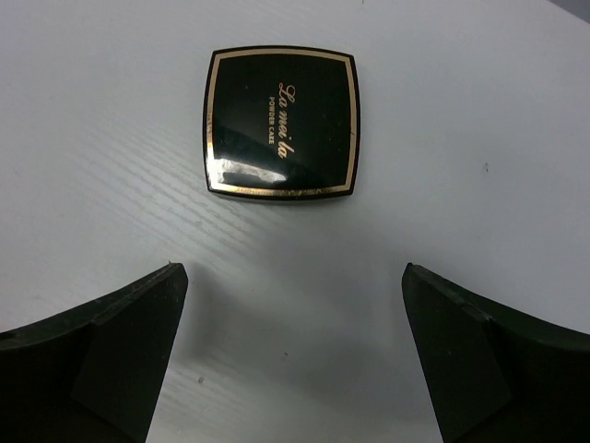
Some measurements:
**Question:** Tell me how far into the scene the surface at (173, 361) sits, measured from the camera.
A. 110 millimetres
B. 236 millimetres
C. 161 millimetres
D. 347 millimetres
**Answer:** C. 161 millimetres

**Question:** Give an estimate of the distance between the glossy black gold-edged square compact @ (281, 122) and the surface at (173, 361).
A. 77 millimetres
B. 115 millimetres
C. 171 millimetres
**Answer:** B. 115 millimetres

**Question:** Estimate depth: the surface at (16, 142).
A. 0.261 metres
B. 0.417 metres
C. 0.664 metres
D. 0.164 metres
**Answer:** D. 0.164 metres

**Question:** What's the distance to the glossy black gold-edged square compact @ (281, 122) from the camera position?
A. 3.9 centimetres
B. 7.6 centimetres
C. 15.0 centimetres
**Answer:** C. 15.0 centimetres

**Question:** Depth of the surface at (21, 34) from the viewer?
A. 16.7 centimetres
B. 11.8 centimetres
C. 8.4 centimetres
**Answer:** A. 16.7 centimetres

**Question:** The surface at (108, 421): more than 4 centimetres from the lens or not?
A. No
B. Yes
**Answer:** B. Yes

